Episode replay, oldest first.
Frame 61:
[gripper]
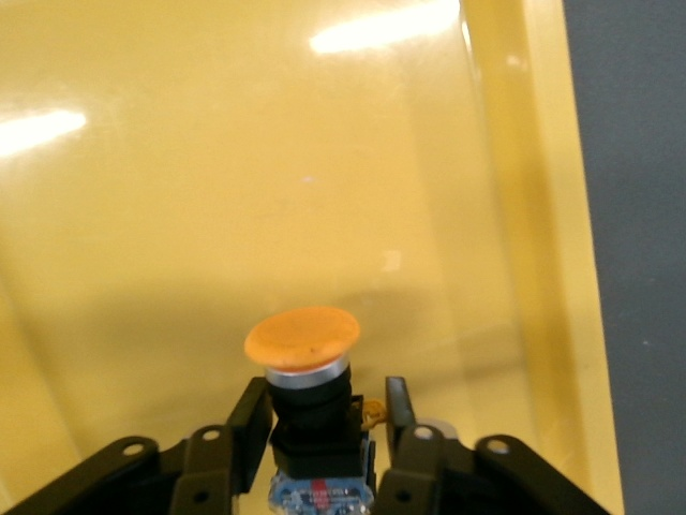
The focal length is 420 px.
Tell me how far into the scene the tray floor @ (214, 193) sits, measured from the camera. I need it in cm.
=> 17.3 cm
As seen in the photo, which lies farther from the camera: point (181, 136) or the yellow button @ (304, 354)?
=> point (181, 136)
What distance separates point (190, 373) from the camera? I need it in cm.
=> 18.9 cm
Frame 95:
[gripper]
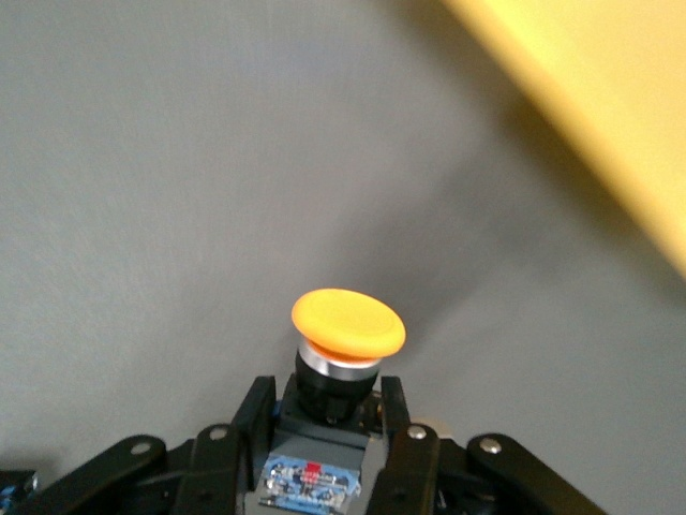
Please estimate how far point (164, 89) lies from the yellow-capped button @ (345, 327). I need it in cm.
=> 14.0 cm
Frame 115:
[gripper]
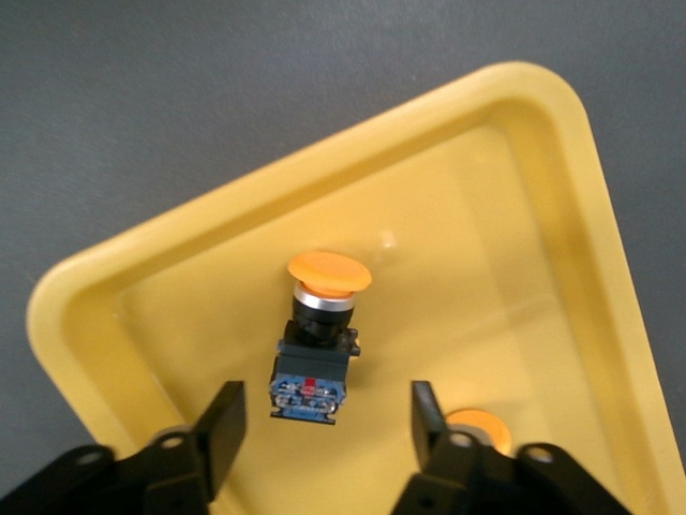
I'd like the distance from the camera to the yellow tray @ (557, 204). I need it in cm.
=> 20.1 cm
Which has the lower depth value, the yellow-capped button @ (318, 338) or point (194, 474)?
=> point (194, 474)
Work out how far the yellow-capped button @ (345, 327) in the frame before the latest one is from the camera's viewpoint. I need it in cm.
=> 12.9 cm
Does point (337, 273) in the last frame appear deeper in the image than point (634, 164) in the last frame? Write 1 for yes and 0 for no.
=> 0
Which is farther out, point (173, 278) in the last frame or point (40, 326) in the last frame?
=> point (173, 278) in the last frame
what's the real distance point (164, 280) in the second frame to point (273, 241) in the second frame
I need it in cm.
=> 5.9 cm
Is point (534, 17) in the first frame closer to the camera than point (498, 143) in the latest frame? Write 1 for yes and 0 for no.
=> 1
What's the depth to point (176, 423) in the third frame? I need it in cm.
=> 22.2 cm
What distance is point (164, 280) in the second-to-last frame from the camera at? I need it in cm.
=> 20.9 cm
